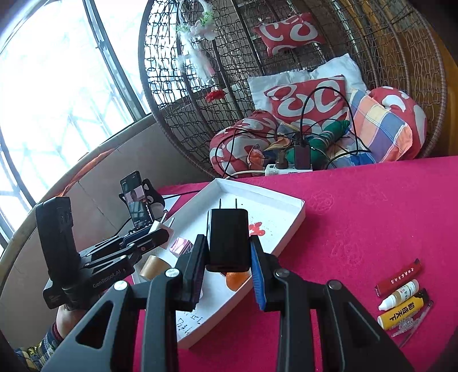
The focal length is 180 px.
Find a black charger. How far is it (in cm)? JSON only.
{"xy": [228, 239], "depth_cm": 11.3}
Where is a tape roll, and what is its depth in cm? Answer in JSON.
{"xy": [153, 267], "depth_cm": 28.2}
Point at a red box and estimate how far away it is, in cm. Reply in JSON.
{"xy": [181, 246], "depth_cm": 29.2}
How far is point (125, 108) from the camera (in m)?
0.712
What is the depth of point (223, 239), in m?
0.112
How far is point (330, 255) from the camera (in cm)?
21.4
